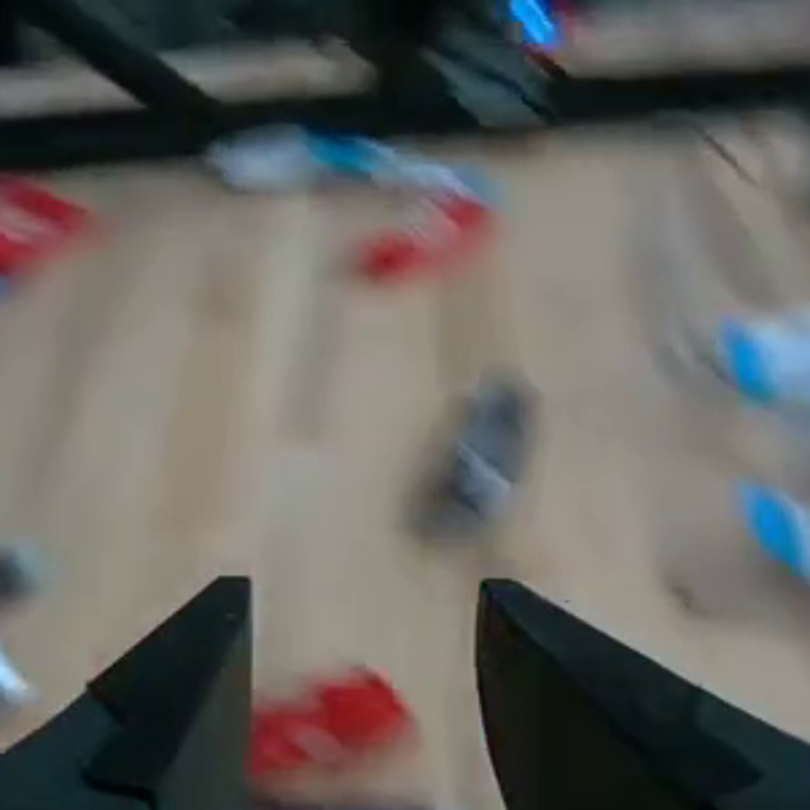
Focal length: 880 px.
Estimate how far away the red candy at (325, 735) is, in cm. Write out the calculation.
True span ≈ 2.4 cm
Endpoints: (309, 692), (336, 763)
Span in pixels = √((336 − 309)² + (763 − 692)²) = 76 px
Distance from the camera = focal length × true span ÷ span in pixels = 880 × 2.4 ÷ 76 = 27.8 cm
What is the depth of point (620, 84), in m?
0.568
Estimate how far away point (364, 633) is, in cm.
31.8
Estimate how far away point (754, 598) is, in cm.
30.9
